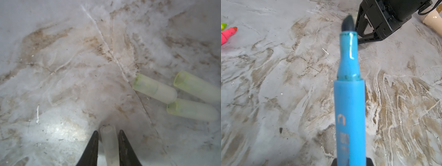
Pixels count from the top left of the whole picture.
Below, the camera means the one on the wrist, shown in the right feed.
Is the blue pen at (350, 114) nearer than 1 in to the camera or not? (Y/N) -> N.
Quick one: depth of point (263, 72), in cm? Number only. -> 21.5
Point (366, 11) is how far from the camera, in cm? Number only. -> 21.4
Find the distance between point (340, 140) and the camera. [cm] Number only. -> 6.0
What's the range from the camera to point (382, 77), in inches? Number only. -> 10.0
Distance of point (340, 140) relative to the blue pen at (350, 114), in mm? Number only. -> 12
